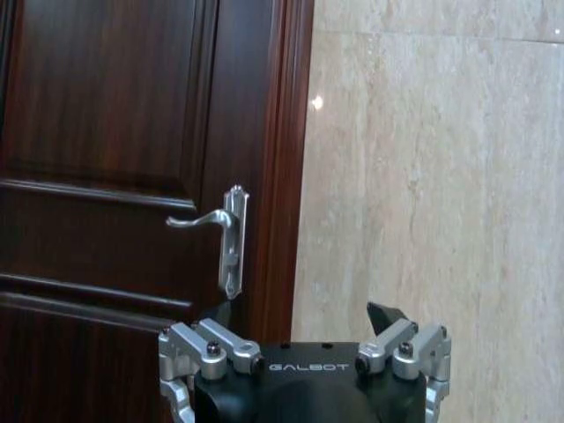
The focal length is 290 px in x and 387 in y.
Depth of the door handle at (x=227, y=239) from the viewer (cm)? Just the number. 48.7
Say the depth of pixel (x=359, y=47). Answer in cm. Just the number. 40.7
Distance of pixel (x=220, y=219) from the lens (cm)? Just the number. 46.8
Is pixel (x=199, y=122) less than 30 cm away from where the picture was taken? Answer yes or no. no
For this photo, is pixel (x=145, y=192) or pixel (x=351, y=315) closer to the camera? pixel (x=351, y=315)
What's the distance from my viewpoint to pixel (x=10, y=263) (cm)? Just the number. 54.9
